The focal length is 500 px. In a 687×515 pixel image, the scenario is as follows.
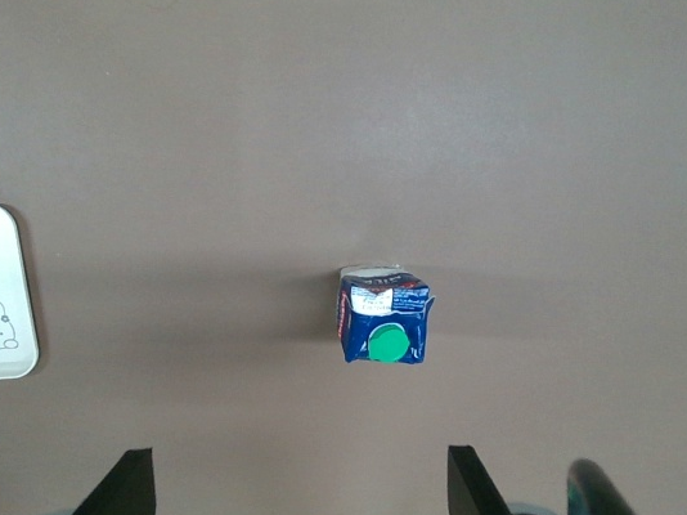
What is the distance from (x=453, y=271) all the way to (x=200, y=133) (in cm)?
33.5

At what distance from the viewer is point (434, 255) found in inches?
23.19

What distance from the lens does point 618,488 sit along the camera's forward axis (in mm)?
628

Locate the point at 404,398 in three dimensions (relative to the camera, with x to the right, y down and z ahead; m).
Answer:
(0.076, 0.175, 0.613)

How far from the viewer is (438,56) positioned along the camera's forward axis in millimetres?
559

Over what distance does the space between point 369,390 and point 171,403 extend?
0.817 ft

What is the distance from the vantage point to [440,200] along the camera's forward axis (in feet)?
1.904

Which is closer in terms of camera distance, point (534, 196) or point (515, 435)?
point (534, 196)

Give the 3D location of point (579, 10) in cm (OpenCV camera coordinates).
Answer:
(25.8, -26.9, 55.3)

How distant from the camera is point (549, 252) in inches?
23.18

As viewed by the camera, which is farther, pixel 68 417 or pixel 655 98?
pixel 68 417

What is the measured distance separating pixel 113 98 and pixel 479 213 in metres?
0.439

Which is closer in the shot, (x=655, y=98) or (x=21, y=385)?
(x=655, y=98)

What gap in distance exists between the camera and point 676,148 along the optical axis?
0.572 meters

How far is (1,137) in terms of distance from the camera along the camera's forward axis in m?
0.571

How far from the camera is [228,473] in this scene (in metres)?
0.626

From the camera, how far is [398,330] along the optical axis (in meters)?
0.412

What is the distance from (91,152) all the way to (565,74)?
545mm

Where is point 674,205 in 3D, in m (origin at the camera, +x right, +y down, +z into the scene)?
(0.383, -0.060, 0.581)

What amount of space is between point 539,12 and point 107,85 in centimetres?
48.9

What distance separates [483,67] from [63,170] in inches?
19.49
